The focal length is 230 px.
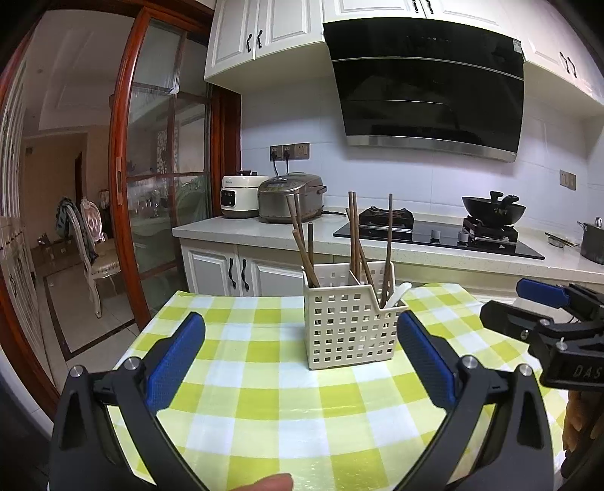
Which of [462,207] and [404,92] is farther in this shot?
[462,207]

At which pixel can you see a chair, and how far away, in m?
[105,266], 1.516 m

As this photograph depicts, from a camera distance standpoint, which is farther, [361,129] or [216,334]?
[361,129]

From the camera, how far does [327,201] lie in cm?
129.0

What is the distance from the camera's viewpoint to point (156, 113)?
0.913m

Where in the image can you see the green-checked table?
(264, 397)

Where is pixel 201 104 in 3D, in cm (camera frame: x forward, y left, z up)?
(119.0, 64.5, 92.6)

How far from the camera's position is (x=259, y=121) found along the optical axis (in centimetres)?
132.0

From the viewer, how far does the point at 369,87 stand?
2.667 ft

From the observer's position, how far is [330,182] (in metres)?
1.253

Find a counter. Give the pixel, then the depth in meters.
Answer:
(245,230), 0.896 meters

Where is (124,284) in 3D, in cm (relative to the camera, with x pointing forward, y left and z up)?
(90.8, 88.0, -17.8)

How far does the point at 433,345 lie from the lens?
0.264ft

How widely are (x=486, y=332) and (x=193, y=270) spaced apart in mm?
1159

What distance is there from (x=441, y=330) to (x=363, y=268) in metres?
0.231

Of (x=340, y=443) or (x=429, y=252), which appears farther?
(x=429, y=252)

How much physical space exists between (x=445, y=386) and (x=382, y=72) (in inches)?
42.69

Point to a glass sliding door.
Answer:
(166, 170)

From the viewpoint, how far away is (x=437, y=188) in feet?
3.342

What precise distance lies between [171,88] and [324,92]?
2.913ft

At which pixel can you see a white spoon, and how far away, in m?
[398, 295], 0.324 m

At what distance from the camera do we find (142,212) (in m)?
0.969

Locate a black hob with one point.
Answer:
(434, 230)
